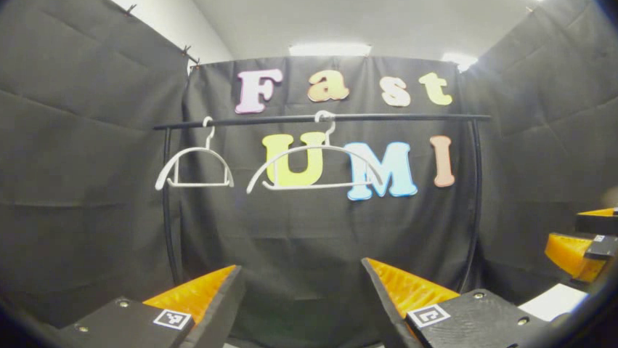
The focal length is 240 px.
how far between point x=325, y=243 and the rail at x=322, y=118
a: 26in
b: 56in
a
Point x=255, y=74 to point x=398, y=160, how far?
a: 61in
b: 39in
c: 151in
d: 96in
b
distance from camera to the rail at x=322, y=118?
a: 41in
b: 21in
b
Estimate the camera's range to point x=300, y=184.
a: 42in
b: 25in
a
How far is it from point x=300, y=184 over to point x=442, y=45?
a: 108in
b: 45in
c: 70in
a
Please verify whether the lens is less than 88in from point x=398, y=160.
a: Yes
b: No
a
